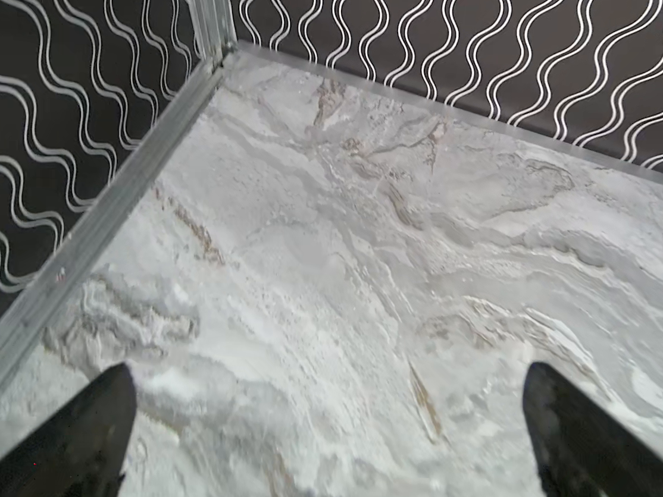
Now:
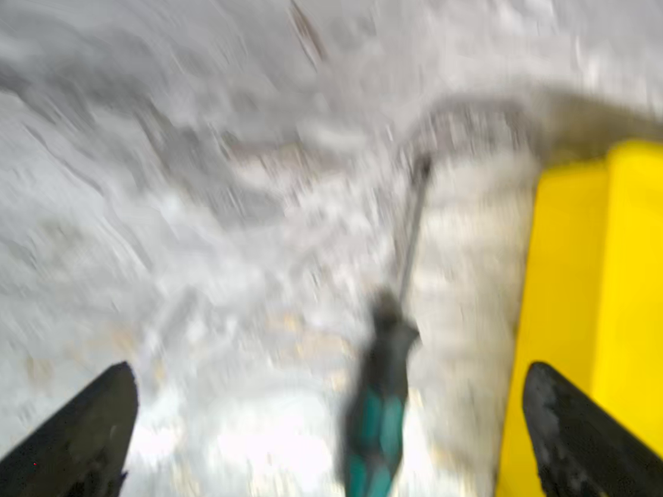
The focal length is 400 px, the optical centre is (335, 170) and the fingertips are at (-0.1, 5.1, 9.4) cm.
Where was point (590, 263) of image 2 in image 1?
out of view
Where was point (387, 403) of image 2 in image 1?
out of view
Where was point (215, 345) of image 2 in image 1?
out of view
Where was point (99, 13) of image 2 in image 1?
[256, 363]
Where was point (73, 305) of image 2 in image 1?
out of view
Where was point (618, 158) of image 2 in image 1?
out of view
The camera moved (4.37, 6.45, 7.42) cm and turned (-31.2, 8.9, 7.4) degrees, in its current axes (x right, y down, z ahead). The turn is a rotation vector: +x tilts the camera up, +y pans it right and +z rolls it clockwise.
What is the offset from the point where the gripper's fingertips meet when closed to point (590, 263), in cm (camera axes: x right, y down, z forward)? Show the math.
Match in image 1: out of view, so can't triangulate
Depth ~ 22.5 cm
Right of the camera ~ 14.4 cm
Down from the camera ~ 4.9 cm
Offset = (right, down, depth) - fingertips = (14.4, 4.9, 22.5) - (-0.1, 5.1, 9.4) = (14.5, -0.2, 13.1) cm
Between the fingers? no
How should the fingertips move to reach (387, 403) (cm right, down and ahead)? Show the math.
Match in image 1: out of view, so can't triangulate
Depth ~ 23.0 cm
Right of the camera ~ 3.0 cm
Down from the camera ~ 12.6 cm
Offset = (right, down, depth) - fingertips = (3.0, 12.6, 23.0) - (-0.1, 5.1, 9.4) = (3.1, 7.5, 13.6) cm
Between the fingers? no
